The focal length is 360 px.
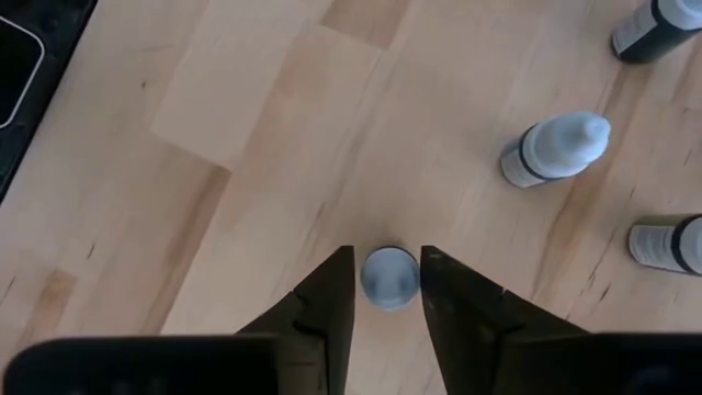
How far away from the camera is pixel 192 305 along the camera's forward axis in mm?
144

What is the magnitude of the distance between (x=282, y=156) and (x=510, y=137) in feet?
0.294

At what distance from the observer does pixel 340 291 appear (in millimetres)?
76

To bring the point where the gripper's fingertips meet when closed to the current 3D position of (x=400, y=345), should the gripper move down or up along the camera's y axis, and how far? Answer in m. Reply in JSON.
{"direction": "down", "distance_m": 0.036}

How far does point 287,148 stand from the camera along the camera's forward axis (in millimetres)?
145

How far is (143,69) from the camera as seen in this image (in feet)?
0.513

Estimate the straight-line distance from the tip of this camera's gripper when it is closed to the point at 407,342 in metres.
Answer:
0.043

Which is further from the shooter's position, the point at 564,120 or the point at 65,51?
the point at 65,51

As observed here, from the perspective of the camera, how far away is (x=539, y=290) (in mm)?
128

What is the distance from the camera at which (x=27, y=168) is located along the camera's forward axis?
6.24 inches

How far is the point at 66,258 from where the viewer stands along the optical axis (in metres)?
0.152

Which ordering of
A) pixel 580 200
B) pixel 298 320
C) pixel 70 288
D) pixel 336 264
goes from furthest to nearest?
pixel 70 288, pixel 580 200, pixel 336 264, pixel 298 320

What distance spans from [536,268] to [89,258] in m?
0.182

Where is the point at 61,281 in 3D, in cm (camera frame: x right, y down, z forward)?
(-12.7, 3.6, 15.1)

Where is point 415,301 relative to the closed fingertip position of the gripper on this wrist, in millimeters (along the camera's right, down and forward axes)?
(12, 20, 25)

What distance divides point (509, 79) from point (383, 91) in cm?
4.9

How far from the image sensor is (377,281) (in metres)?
0.097

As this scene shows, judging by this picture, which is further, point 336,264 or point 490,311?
point 336,264

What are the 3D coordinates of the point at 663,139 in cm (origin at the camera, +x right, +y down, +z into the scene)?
(11.1, -2.1, 12.7)

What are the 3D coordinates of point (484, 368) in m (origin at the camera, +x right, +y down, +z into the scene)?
(0.023, 0.031, 0.064)

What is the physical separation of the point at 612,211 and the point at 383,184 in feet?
0.275

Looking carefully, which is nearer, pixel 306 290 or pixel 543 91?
pixel 306 290

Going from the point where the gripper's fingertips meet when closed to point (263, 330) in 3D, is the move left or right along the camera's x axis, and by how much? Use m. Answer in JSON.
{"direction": "left", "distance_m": 0.026}

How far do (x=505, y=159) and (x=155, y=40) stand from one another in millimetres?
157

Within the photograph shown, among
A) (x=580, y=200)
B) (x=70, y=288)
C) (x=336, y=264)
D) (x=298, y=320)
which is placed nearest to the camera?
(x=298, y=320)

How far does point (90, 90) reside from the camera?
158 mm
